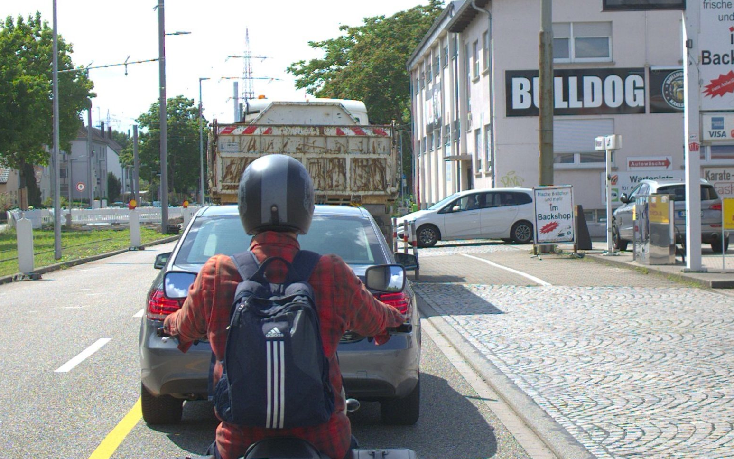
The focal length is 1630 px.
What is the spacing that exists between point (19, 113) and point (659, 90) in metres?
34.0

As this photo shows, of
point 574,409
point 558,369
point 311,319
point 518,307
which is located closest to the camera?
point 311,319

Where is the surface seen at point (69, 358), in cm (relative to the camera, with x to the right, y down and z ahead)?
(-277, 120, 1511)

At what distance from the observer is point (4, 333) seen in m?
18.0

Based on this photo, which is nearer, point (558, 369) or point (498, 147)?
point (558, 369)

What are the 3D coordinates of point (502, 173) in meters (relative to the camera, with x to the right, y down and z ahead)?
(4.34, -1.77, 52.14)

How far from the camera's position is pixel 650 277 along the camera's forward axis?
25810 millimetres

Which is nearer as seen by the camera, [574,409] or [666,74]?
[574,409]

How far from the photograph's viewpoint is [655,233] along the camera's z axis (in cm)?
3450

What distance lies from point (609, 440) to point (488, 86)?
46.0 metres

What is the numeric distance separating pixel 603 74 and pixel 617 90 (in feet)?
2.13

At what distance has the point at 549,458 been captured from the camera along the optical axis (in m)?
9.74

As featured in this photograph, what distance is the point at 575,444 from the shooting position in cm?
1003

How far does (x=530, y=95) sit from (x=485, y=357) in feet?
115

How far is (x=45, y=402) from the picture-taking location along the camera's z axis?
39.7 feet

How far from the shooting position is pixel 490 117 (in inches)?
2187

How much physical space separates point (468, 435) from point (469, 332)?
7.40 meters

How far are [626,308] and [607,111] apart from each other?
99.2 feet

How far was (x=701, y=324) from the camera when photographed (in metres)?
17.4

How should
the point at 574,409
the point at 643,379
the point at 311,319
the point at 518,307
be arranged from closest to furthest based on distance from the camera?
the point at 311,319, the point at 574,409, the point at 643,379, the point at 518,307

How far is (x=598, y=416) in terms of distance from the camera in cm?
1115

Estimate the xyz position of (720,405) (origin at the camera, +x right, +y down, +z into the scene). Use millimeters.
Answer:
(2455, 1213, 11353)

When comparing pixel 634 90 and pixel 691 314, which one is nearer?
pixel 691 314
